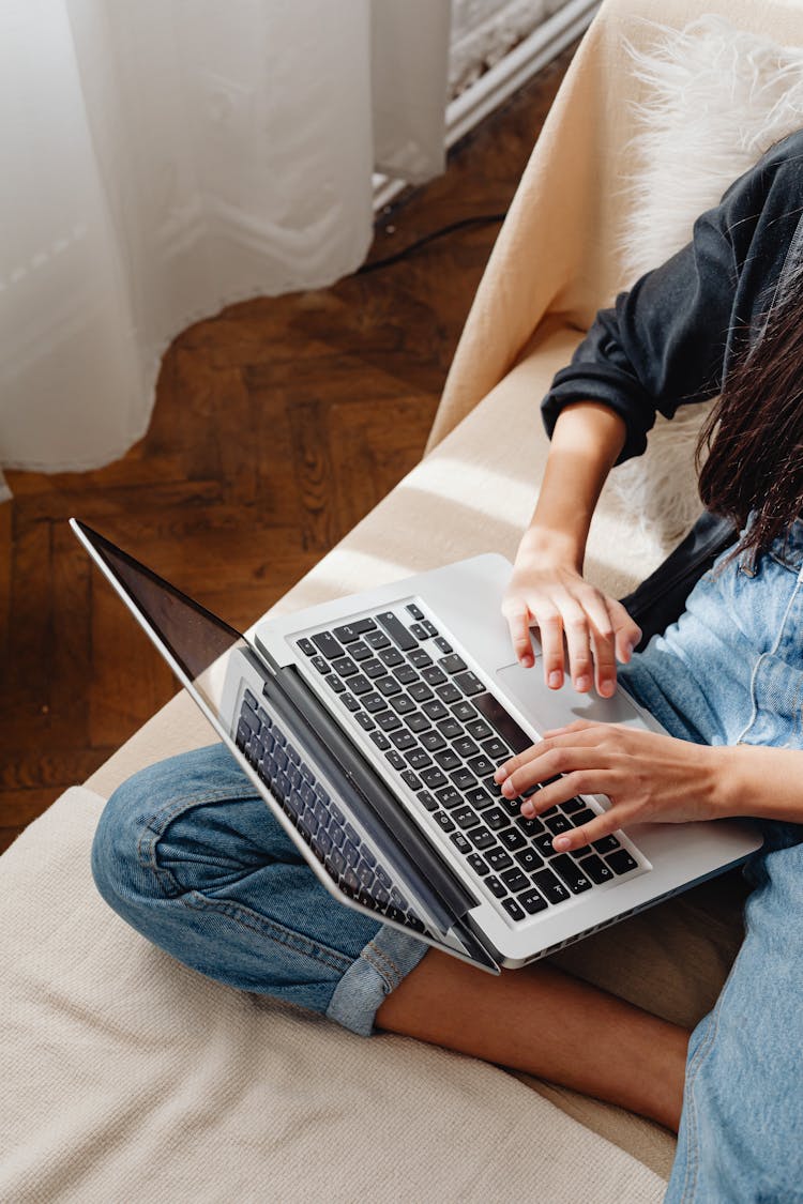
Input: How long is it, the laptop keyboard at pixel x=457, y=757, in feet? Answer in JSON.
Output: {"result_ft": 0.8}
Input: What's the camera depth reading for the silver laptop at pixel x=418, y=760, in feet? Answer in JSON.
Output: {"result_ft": 4.2}
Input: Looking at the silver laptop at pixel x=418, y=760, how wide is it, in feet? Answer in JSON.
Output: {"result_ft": 0.9}
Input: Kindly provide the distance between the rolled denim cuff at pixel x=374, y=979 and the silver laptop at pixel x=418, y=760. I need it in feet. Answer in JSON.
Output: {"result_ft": 0.5}
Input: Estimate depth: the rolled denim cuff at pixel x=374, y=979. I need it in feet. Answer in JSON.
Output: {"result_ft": 4.1}
